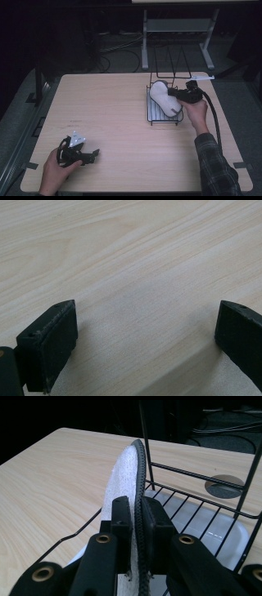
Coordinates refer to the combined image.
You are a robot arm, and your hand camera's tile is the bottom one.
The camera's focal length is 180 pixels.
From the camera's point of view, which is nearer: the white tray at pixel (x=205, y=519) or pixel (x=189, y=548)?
Pixel (x=189, y=548).
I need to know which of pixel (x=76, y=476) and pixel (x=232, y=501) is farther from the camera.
Pixel (x=76, y=476).
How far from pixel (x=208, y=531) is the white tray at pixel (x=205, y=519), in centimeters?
1.4 cm.
